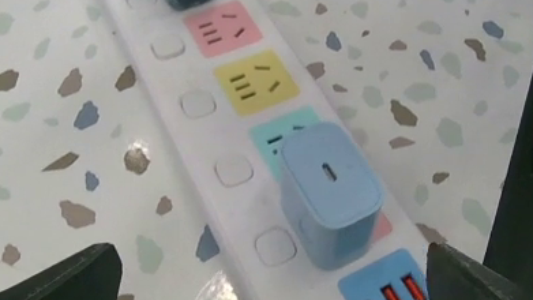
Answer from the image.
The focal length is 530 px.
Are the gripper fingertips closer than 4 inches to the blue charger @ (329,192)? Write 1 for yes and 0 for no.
1
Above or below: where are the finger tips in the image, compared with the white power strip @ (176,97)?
below
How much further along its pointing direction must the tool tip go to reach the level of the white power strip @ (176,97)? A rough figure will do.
12 centimetres
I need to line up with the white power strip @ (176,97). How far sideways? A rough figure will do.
left by 5 centimetres
